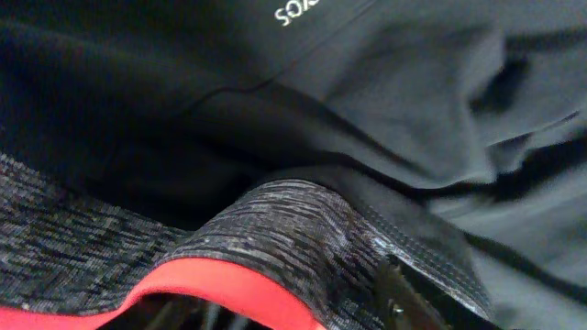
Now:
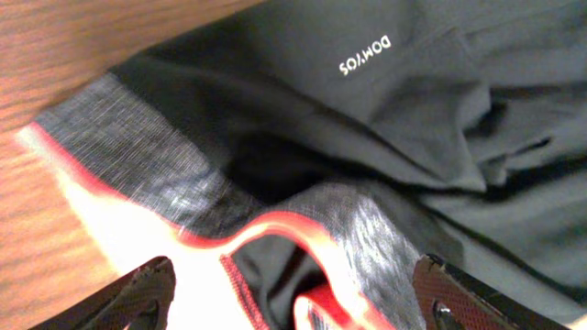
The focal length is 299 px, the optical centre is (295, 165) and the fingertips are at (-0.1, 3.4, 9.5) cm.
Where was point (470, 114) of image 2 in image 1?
[476, 77]
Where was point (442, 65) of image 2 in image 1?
[433, 4]
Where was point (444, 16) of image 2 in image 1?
out of view
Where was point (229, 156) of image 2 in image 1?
[97, 165]
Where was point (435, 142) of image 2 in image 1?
[425, 123]
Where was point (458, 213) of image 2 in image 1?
[459, 217]
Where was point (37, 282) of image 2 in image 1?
out of view
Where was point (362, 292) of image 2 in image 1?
out of view
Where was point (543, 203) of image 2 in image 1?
[569, 191]
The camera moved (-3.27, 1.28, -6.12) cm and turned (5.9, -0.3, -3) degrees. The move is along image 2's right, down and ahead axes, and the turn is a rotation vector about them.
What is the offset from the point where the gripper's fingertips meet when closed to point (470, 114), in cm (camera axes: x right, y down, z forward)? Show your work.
Match in image 1: (476, 77)
Lens distortion: small
Corrected for the turn = (476, 77) rotated by (-5.9, 0.3, 3) degrees = (477, 119)
Parallax in x = 477 - 470 = 7 px, too small to triangulate
Depth: about 21.2 cm
Right of the camera: about 12.6 cm
Down from the camera: about -3.7 cm
Offset = (right, down, depth) - fingertips = (12.6, -3.7, 21.2) - (-0.1, 3.4, 9.5) = (12.7, -7.1, 11.7) cm
Between the fingers? no
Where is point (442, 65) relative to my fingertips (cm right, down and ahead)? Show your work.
Match in image 1: (433, 4)
Lens distortion: small
Corrected for the turn = (433, 4) rotated by (-5.9, 0.3, 3) degrees = (436, 48)
Parallax in y = 48 - 65 = -17 px
Pixels from centre = 48 - 165 = -117 px
Depth = (focal length * move down - pixels from centre * move ahead) / parallax = (299 * 1.28 - (-117) * (-6.12)) / (-17) = (382.72 - 716.04) / (-17) = -333.32 / (-17) = 19.6 cm
Right of the camera = (x - centre x) * depth / focal length = (442 - 295) * 19.6 / 299 = 9.6 cm
Down from the camera = (y - centre y) * depth / focal length = (65 - 165) * 19.6 / 299 = -6.6 cm
Offset = (right, down, depth) - fingertips = (9.6, -6.6, 19.6) - (-0.1, 3.4, 9.5) = (9.7, -10.0, 10.1) cm
Between the fingers? no
